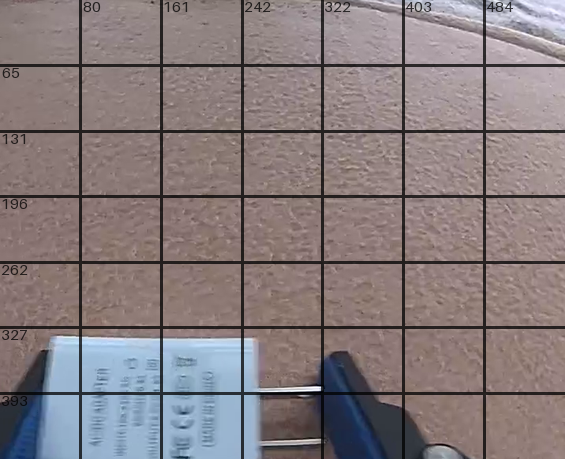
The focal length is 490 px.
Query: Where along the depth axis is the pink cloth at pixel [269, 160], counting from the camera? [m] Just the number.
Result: 0.169
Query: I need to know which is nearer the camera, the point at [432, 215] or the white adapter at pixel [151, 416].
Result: white adapter at pixel [151, 416]
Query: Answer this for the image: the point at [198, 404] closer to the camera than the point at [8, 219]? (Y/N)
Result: Y
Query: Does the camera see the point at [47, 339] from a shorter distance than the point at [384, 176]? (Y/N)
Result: Y
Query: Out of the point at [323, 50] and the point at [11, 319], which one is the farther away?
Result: point at [323, 50]
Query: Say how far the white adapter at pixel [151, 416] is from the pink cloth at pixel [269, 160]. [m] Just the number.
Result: 0.101
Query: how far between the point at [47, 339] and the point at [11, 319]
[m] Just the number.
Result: 0.013
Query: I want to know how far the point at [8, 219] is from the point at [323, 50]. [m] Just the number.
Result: 0.154
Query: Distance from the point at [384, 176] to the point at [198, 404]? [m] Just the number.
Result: 0.109
